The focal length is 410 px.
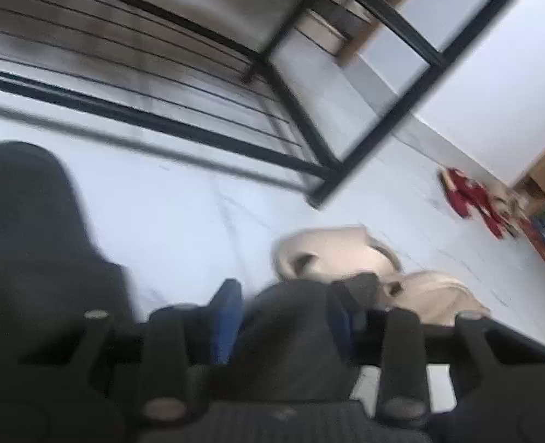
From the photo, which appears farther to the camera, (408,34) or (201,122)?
(201,122)

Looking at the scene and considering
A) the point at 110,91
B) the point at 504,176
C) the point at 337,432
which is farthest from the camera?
the point at 504,176

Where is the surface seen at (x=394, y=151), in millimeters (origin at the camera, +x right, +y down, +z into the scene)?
(328, -186, 1041)

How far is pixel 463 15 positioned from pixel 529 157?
0.876m

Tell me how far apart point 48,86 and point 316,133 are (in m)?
0.362

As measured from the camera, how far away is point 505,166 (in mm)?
1526

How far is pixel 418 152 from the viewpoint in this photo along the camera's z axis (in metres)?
1.221

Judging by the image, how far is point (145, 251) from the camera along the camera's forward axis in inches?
12.20

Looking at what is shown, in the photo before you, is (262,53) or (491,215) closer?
(262,53)

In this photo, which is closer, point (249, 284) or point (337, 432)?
point (337, 432)

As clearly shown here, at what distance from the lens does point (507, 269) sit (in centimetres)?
103.1

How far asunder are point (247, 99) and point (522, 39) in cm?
98.9

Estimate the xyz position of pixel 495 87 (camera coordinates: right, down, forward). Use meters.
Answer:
(0.739, -0.434, 1.144)

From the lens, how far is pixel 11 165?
0.247 meters

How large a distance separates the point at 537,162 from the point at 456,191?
94.0cm

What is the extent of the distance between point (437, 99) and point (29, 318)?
3.919ft

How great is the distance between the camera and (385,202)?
2.382 ft

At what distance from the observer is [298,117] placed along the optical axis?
57.1 cm

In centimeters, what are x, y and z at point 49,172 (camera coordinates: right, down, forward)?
(-16.5, -3.4, 26.6)

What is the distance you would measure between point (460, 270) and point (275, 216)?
487 millimetres

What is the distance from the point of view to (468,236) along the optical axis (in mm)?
965

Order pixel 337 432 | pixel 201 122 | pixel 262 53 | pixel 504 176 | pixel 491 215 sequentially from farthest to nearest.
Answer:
pixel 504 176 → pixel 491 215 → pixel 262 53 → pixel 201 122 → pixel 337 432

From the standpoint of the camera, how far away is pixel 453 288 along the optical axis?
1.360 feet
